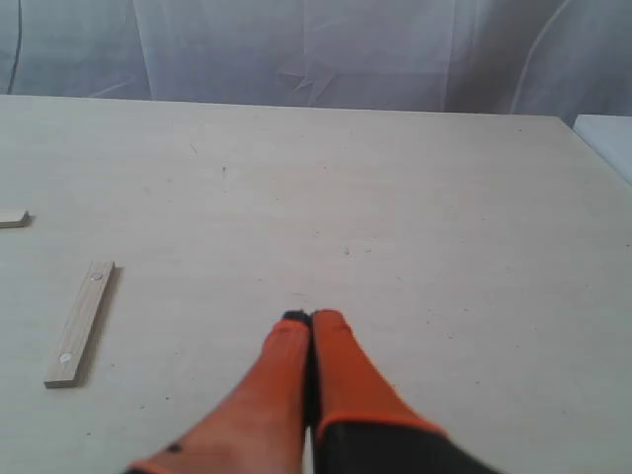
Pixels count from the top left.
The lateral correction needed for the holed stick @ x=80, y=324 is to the left.
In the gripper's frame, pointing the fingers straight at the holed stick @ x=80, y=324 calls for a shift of 161 millimeters to the left and 118 millimeters down.
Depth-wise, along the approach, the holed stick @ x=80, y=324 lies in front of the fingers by 195 millimeters.
